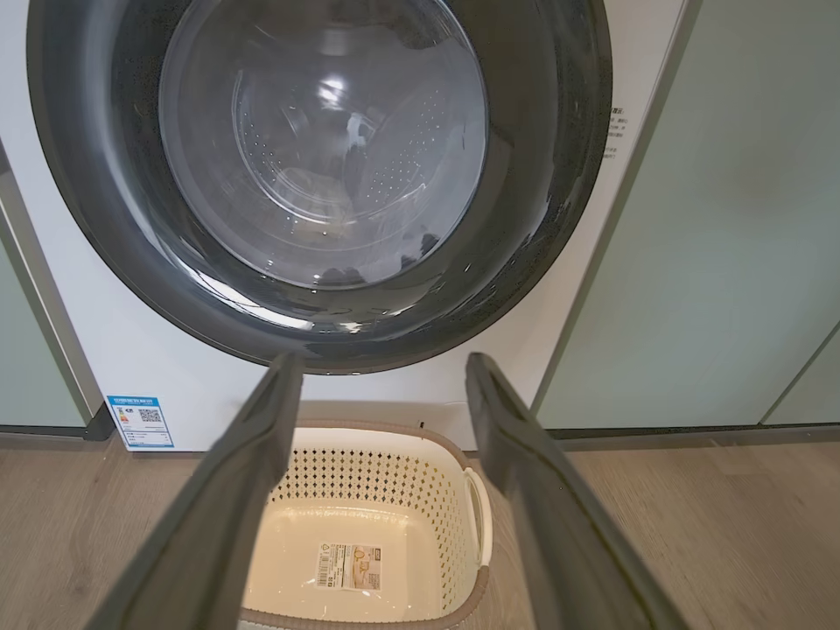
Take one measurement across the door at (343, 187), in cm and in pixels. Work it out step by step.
True size: about 47.1 cm
Edges: (58, 187), (591, 187)
Size in pixels = 591 - 58 = 533 px
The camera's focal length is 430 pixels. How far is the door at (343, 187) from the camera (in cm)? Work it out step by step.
Depth = focal length * true size / size in pixels = 430 * 47.1 / 533 = 38.0 cm
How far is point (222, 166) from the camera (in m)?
0.428
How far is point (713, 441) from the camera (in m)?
0.786
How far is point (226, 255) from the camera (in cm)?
46.1
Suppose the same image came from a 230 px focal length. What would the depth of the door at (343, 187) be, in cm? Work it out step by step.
Depth = focal length * true size / size in pixels = 230 * 47.1 / 533 = 20.3 cm
